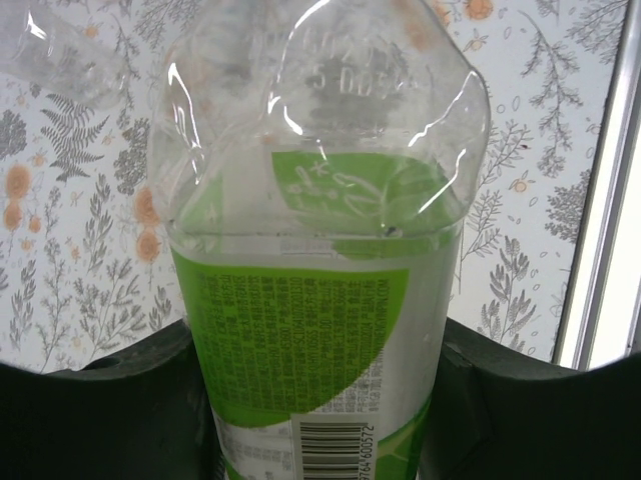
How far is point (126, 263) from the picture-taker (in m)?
0.407

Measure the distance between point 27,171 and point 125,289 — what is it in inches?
7.75

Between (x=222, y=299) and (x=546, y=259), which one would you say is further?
(x=546, y=259)

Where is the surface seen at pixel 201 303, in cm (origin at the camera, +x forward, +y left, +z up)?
(7.0, 2.0, -1.1)

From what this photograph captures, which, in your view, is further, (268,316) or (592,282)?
(592,282)

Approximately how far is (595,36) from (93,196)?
1.564 ft

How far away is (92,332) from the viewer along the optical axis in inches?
16.48

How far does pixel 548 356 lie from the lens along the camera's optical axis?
11.36 inches

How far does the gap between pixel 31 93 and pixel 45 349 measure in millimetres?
297

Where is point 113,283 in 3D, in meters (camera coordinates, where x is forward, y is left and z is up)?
(0.411, 0.214, -0.045)

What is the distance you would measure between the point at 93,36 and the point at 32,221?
22.0 centimetres

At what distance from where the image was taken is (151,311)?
39.6cm

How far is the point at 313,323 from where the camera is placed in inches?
2.56

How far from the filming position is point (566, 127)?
0.288 m

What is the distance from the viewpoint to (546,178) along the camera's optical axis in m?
0.291

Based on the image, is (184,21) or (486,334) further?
(184,21)

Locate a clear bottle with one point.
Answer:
(321,200)

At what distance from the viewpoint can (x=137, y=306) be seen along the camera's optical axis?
401 millimetres
